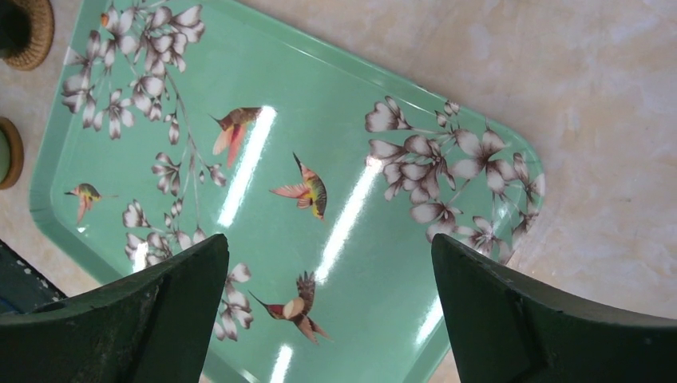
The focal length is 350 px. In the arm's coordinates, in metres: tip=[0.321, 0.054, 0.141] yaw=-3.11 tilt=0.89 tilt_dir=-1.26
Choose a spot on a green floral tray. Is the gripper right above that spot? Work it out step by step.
Green floral tray: pixel (231, 131)
Where the gripper would land: (383, 217)
Error right in the picture: about -0.135 m
Error up in the picture: about 0.071 m
Picture right, in the arm's axes = (cos(yaw), sin(yaw)) = (cos(-3.11), sin(-3.11)) = (-1.000, -0.032)
Picture up, in the arm's axes = (-sin(yaw), cos(yaw)) = (0.032, -1.000)
Move = error right * picture right + error up * picture up = -0.135 * (-1.000, -0.032) + 0.071 * (0.032, -1.000) = (0.137, -0.067) m
New position = tip + move = (0.321, 0.054) + (0.137, -0.067) = (0.458, -0.013) m
Length of the move = sqrt(0.137^2 + (-0.067)^2) = 0.153 m
Lined up (within 0.02 m)? 0.153 >= 0.02, so no
